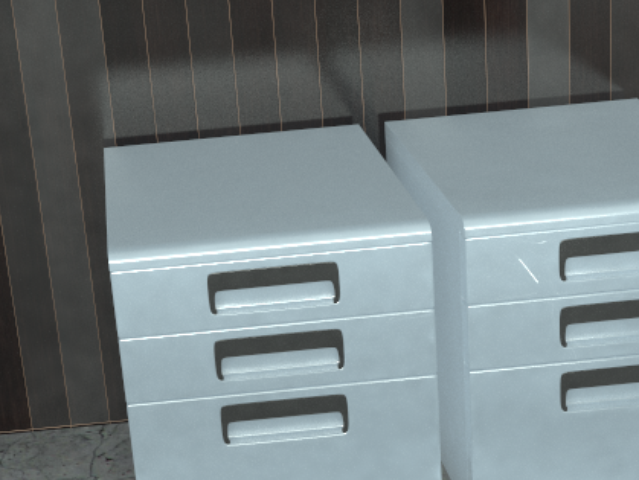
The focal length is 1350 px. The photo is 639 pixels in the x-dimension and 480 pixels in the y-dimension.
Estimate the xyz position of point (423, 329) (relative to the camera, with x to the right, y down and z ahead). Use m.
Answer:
(0.15, 0.13, 2.05)

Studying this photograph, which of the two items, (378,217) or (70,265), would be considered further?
(70,265)

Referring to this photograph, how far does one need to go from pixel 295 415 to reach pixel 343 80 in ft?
2.25

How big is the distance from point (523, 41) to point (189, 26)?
61 cm

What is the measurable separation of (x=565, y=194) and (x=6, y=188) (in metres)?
1.01

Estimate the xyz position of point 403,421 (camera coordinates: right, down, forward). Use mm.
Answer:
(124, 273, 2114)

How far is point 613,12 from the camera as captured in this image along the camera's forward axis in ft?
8.24

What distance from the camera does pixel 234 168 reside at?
2.27 meters

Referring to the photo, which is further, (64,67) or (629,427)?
(64,67)

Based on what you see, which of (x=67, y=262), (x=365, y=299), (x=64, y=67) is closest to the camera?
(x=365, y=299)

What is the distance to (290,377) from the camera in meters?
2.05

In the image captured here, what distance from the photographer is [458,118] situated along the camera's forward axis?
2.49 meters

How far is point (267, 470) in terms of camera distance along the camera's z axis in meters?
2.12

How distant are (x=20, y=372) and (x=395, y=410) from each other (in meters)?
0.86

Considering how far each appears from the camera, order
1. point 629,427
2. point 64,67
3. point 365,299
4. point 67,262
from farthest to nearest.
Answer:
point 67,262, point 64,67, point 629,427, point 365,299

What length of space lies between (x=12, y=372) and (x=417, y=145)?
3.00 ft

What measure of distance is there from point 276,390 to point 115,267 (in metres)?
0.32

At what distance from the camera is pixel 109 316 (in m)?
2.60

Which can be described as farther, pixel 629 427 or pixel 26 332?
pixel 26 332

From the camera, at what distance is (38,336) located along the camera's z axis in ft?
8.50

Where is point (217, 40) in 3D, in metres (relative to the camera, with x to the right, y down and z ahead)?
(-0.18, -0.36, 2.41)

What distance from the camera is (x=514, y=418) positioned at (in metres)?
2.14

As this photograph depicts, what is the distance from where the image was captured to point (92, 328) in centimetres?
260
